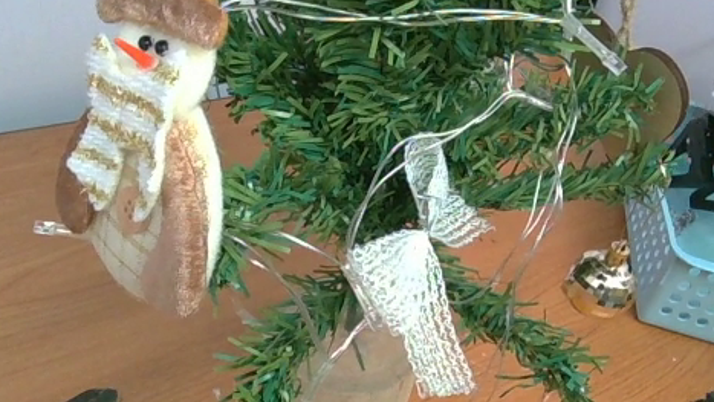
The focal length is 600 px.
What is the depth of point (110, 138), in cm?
18.1
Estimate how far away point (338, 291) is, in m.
0.253
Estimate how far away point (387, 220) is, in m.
0.275
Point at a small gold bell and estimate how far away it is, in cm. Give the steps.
Position in the image: (600, 286)
Opposite edges: (567, 295), (632, 272)
Apparent size = sqrt((632 - 567)^2 + (295 - 272)^2) = 69 px
Physical size ≈ 3.6 cm
Distance from the camera = focal length * physical size / apparent size = 600 * 3.6 / 69 = 31.3 cm
